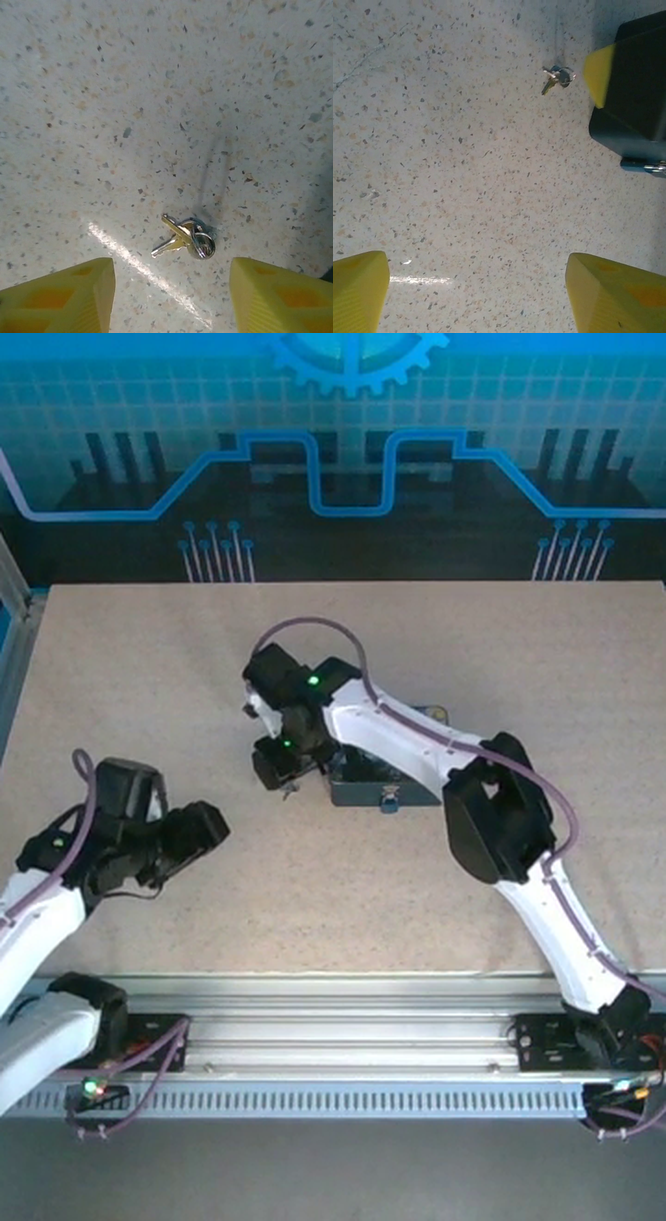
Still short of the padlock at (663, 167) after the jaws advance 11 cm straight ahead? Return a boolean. true
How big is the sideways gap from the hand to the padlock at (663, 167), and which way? right: 19.1 cm
